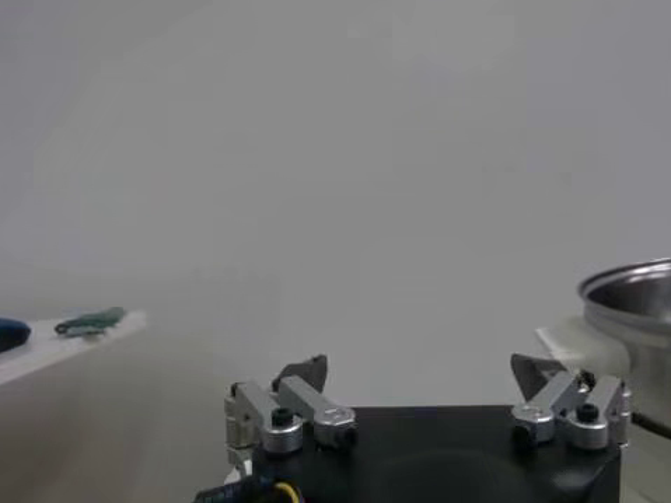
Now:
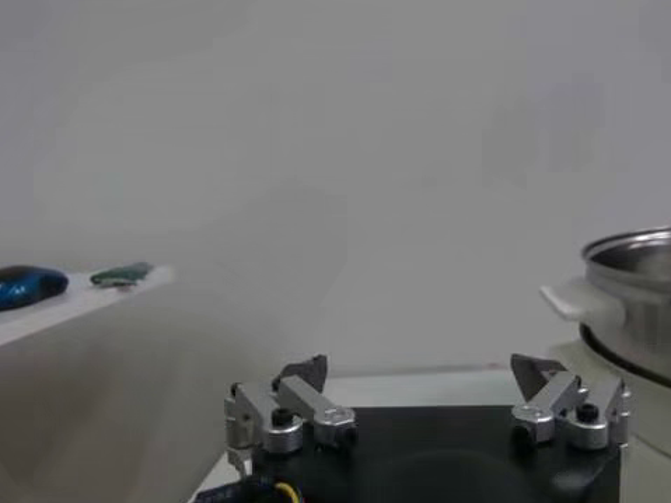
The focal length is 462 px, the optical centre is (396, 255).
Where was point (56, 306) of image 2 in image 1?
[18, 357]
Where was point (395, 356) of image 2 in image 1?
[387, 400]
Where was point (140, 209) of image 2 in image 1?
[118, 251]
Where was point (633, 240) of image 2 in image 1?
[633, 273]
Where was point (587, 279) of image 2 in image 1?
[585, 319]
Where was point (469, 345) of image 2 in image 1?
[465, 386]
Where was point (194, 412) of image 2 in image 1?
[173, 466]
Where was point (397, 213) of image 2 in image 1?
[384, 249]
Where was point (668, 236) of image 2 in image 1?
[670, 267]
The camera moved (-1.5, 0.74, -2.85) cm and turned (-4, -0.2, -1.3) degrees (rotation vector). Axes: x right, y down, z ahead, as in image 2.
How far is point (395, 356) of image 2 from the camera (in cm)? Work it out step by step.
Same point in image 1: (387, 400)
Lens distortion: small
Without the rotation = (387, 400) rotated by (4, 0.2, 1.3) degrees = (386, 365)
Disparity in x = 386 - 395 = -9 px, too small to triangulate
Estimated depth ~ 71.0 cm
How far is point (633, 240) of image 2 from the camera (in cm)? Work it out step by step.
Same point in image 1: (633, 273)
Lens distortion: small
Without the rotation = (633, 273) rotated by (4, 0.2, 1.3) degrees = (635, 246)
Disparity in y = 246 - 240 = 6 px, too small to triangulate
Estimated depth ~ 46.9 cm
